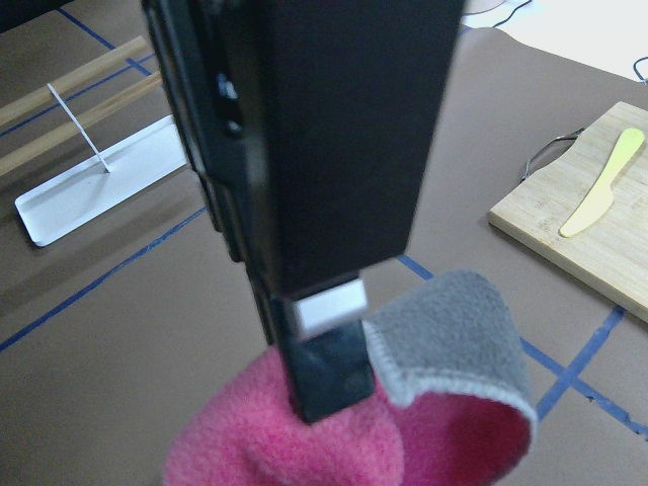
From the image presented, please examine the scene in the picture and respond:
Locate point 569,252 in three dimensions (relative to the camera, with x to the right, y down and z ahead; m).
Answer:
(0.225, 0.010, 0.432)

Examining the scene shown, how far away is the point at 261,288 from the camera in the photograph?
0.413 feet

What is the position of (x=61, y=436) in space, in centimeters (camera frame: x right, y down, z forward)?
(-23.1, 17.1, 40.9)

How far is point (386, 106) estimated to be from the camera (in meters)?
0.085

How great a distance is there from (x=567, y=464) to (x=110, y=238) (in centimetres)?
50.9

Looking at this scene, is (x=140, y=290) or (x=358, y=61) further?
(x=140, y=290)

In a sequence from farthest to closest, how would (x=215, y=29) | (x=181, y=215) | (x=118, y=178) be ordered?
(x=118, y=178)
(x=181, y=215)
(x=215, y=29)

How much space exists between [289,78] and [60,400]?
0.461 metres

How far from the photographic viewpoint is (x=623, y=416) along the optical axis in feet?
1.153

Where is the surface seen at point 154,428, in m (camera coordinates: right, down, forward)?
(-0.146, 0.160, 0.400)

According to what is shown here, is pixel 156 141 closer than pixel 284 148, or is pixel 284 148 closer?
pixel 284 148

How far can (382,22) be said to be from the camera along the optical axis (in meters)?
0.075

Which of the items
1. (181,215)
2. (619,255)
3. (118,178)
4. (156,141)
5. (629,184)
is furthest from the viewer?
(156,141)

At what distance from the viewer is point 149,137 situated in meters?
0.671

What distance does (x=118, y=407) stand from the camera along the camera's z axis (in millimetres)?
418

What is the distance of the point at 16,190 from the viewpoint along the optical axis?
0.639m

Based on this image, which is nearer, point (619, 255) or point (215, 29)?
point (215, 29)

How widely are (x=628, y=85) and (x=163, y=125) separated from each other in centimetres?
62.7

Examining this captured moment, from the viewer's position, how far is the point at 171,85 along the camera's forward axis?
0.131 metres

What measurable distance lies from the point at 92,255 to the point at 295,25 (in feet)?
1.777

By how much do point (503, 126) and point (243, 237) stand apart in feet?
1.748

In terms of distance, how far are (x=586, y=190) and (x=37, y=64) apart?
3.090ft

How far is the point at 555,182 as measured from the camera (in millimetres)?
486
